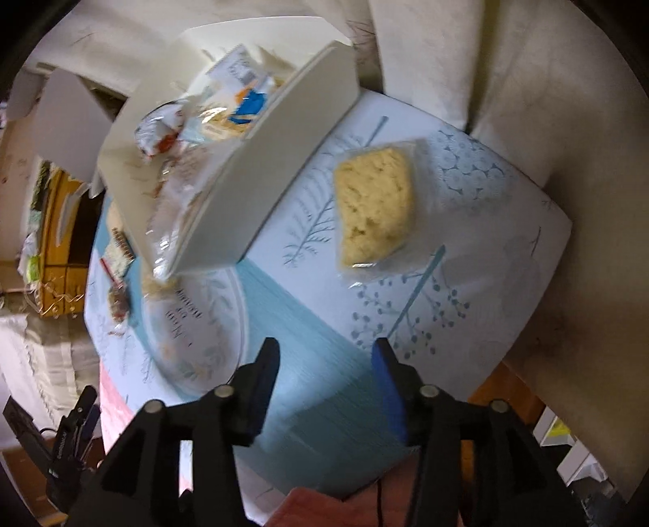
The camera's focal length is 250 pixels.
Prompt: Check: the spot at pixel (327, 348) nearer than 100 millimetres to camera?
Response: No

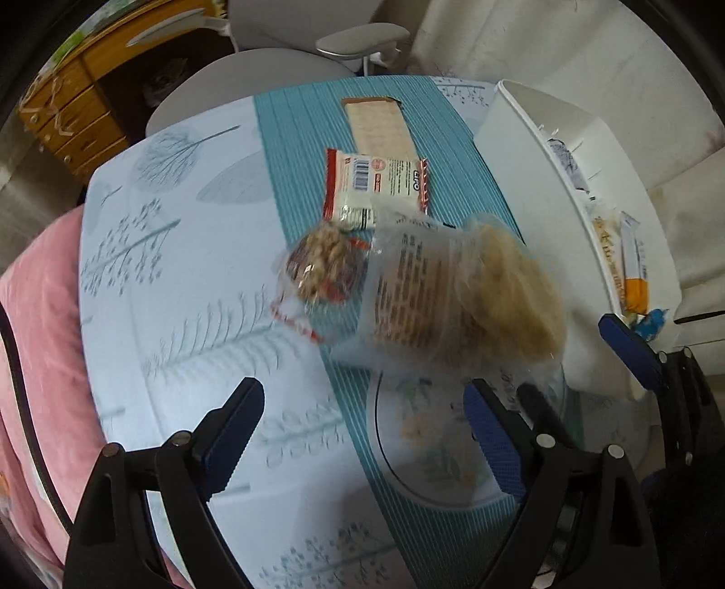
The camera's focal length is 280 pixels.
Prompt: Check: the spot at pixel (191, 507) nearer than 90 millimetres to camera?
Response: Yes

